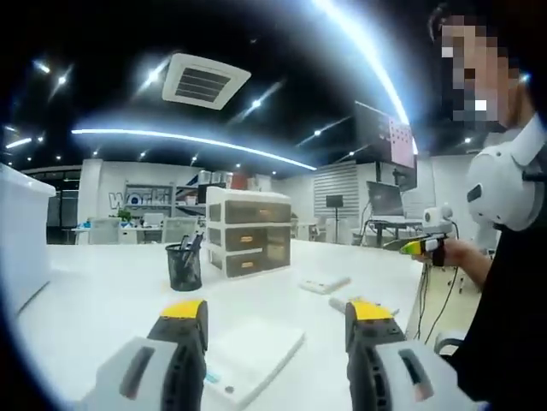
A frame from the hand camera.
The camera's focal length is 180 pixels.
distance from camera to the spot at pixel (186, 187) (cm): 482.2
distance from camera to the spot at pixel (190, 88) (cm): 161.0
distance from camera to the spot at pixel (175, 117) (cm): 258.8
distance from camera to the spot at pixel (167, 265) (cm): 53.5
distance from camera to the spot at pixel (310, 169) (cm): 574.4
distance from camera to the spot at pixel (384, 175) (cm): 426.6
